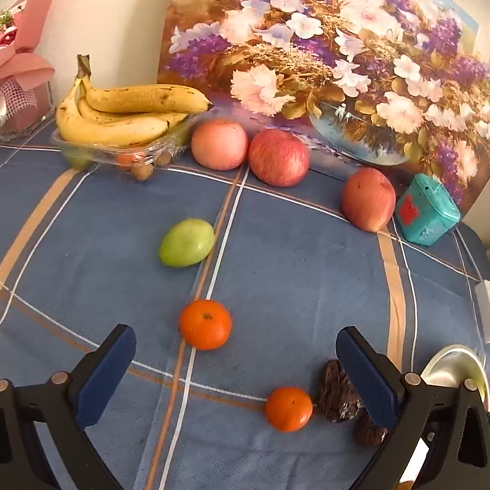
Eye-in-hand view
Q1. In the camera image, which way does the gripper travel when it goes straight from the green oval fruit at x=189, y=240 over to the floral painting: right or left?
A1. right

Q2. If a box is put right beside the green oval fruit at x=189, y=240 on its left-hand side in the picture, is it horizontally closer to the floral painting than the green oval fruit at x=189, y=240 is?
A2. no

